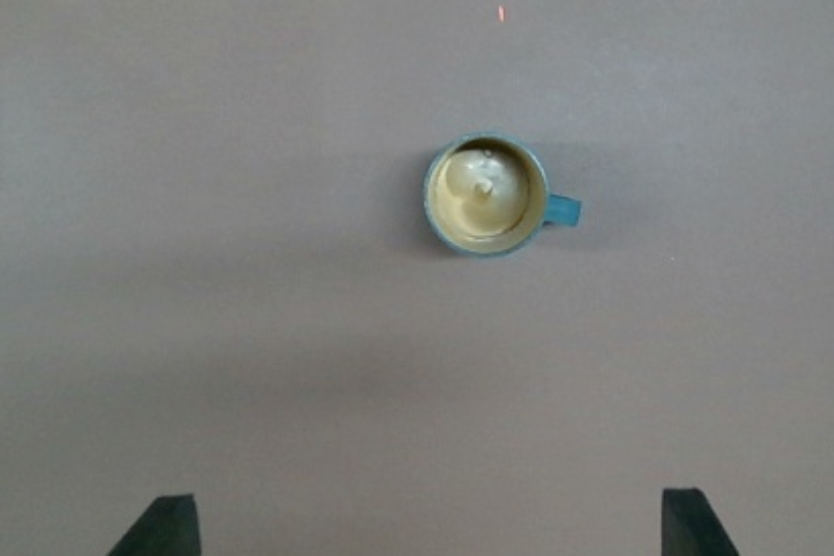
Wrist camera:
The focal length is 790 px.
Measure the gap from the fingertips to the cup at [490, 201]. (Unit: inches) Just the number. 17.5
